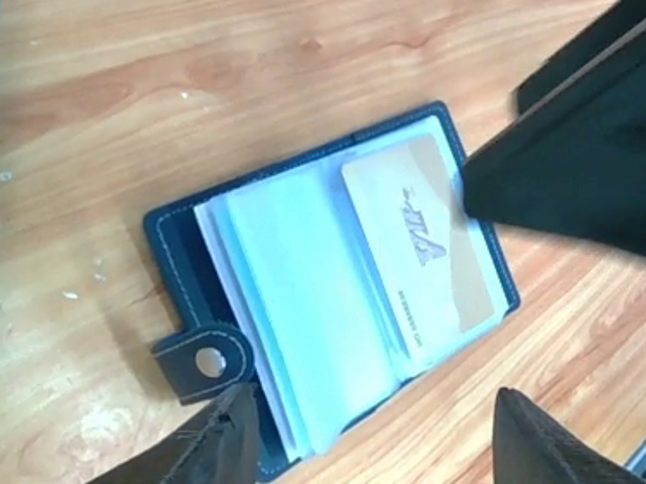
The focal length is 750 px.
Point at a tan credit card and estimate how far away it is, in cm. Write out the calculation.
Position in the image: (400, 178)
Opposite edges: (389, 148), (459, 338)
Size in the image = sqrt((459 - 389)**2 + (338 - 148)**2) = 202 px
Physical size ~ 8.6 cm
Distance from the camera = focal length * physical size / size in the image = 750 * 8.6 / 202 = 31.9 cm
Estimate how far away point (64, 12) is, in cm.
23.8
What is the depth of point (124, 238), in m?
0.244
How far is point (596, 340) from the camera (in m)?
0.408
